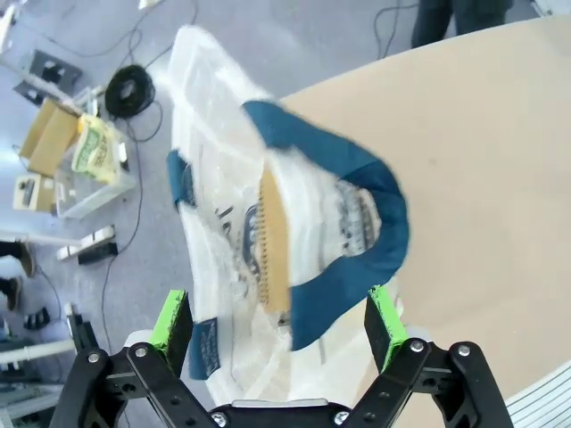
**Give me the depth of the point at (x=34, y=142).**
1.460 metres.

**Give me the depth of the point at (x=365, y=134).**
0.469 metres.

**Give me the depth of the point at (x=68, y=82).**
1.879 metres.

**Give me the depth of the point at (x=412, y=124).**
0.453 metres.

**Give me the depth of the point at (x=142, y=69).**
1.712 metres.

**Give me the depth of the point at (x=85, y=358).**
0.086 metres.

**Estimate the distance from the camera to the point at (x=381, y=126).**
0.464 metres.

